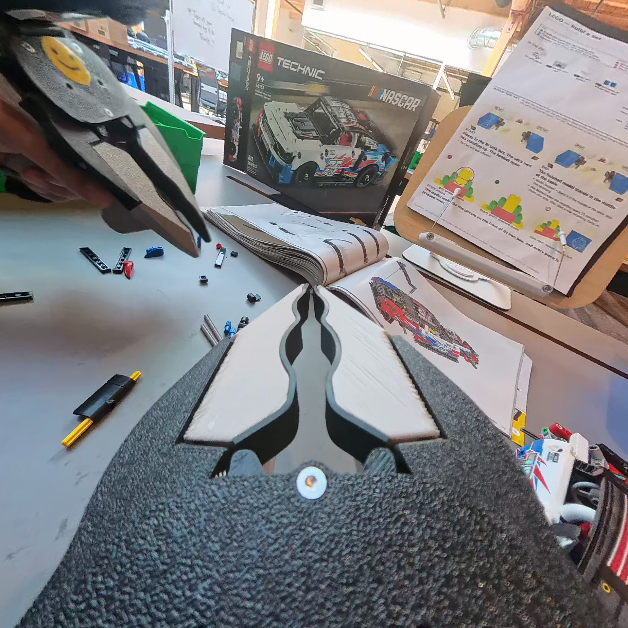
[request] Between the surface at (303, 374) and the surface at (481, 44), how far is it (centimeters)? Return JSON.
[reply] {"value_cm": 731.1}
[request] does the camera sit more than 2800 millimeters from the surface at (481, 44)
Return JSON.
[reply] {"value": true}
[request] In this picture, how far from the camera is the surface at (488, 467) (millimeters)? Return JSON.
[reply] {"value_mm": 58}
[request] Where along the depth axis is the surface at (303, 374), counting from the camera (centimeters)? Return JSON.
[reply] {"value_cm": 23.7}
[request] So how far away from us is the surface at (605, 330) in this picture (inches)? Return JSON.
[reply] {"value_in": 96.6}
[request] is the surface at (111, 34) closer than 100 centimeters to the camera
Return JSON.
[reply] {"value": false}
